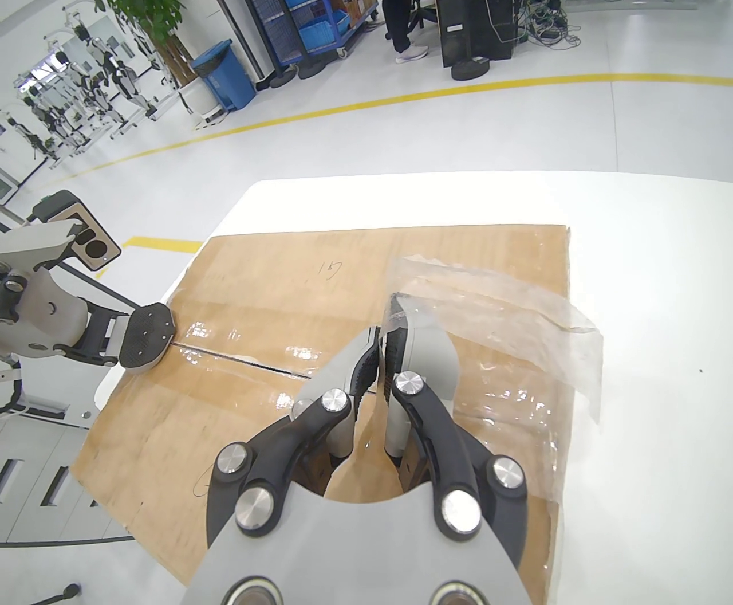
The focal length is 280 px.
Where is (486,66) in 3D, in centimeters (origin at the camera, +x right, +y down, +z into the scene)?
(88.1, -170.1, 178.2)

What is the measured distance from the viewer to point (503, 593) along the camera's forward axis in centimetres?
4.5

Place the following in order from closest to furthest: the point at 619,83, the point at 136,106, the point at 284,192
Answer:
1. the point at 284,192
2. the point at 619,83
3. the point at 136,106

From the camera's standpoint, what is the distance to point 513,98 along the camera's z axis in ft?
5.028

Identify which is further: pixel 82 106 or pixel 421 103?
pixel 82 106

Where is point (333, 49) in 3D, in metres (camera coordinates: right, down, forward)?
(-0.310, -2.868, 2.836)

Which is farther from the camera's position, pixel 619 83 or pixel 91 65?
pixel 91 65

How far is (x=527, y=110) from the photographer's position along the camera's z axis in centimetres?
143.7

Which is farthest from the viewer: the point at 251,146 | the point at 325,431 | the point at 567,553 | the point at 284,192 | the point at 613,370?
the point at 251,146

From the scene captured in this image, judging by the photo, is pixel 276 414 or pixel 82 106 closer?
pixel 276 414

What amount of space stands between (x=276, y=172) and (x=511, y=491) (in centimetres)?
224.3

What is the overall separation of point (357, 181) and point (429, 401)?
1.750ft

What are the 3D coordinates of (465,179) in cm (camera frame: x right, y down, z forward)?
(17.1, -20.8, 44.0)

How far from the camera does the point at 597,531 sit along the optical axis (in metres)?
0.200

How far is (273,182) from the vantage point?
0.653 meters

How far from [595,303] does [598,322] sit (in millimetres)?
22

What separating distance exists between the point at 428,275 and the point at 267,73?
4019 millimetres

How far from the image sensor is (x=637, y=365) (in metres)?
0.246

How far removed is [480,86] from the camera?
1709mm

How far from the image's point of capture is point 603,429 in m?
0.232

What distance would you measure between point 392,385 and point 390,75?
9.588 ft

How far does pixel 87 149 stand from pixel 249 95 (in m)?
2.858

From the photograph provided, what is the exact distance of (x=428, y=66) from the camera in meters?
2.085
